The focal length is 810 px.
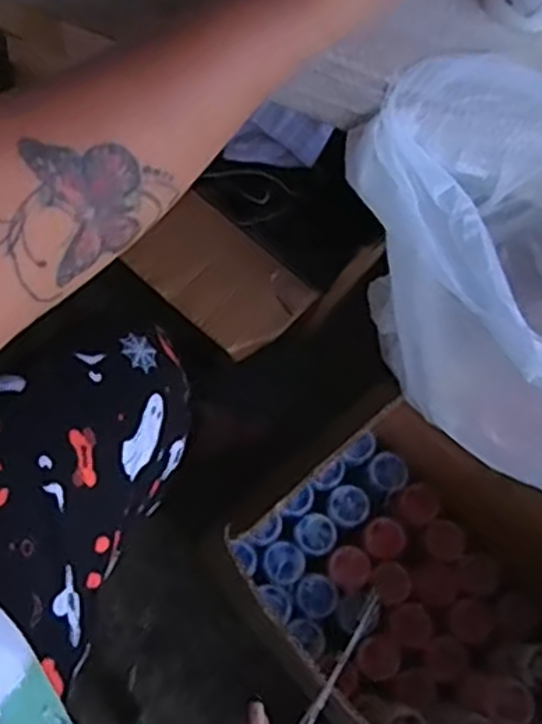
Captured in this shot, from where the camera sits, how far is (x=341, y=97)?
423mm

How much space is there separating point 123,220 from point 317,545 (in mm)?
704

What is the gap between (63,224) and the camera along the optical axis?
0.32 metres

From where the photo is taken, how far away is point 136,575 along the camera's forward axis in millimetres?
1013

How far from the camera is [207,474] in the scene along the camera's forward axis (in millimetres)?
1013

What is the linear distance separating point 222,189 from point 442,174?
0.62 meters

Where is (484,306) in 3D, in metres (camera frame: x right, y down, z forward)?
(0.109, -0.029, 0.435)

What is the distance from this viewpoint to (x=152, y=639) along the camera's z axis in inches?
40.19

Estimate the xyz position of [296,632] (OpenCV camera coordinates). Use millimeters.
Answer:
(25, 312, 943)

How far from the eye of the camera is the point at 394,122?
42.2 cm

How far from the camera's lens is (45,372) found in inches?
21.51

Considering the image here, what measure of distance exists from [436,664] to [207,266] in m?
0.53

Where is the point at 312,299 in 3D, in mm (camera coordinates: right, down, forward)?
(44, -74, 956)

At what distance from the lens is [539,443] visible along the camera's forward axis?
559 millimetres

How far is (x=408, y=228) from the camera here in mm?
437
